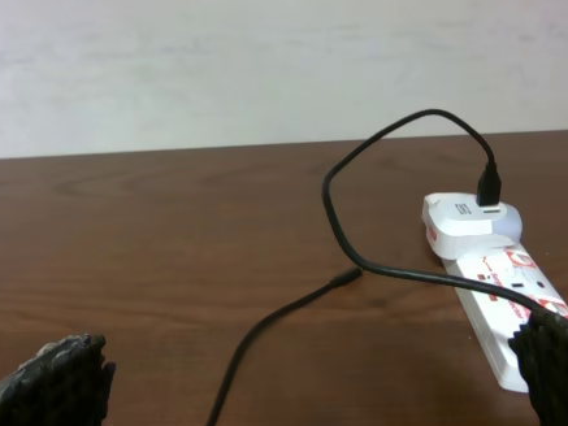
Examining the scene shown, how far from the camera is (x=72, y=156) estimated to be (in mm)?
636

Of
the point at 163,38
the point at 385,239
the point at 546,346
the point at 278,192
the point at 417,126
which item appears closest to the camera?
the point at 546,346

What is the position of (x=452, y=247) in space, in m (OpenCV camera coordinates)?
(0.134, 0.027, 0.331)

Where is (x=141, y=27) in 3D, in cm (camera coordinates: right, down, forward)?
(-18.4, -24.0, 54.5)

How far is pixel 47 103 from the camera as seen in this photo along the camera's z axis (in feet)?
1.98

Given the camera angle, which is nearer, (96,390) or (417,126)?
(96,390)

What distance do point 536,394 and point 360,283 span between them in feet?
0.88

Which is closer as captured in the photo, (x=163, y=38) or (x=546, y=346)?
(x=546, y=346)

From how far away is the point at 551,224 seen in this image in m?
0.40

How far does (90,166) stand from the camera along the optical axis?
23.75 inches

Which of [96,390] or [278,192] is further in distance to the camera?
[278,192]

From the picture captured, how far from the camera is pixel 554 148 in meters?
0.54

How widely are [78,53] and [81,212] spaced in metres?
0.23

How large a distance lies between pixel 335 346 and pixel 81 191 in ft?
1.30

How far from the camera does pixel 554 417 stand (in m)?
0.08

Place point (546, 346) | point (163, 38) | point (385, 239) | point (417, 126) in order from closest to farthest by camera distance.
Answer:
1. point (546, 346)
2. point (385, 239)
3. point (163, 38)
4. point (417, 126)

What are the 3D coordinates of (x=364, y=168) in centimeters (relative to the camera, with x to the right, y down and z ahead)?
(10.3, -5.7, 53.4)

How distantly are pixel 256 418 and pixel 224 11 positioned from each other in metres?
0.47

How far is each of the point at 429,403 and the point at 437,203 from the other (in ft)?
0.53

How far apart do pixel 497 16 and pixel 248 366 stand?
0.51m

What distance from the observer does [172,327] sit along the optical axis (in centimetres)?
32.9

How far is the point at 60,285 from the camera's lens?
386 mm

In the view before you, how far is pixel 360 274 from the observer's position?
36.2 cm
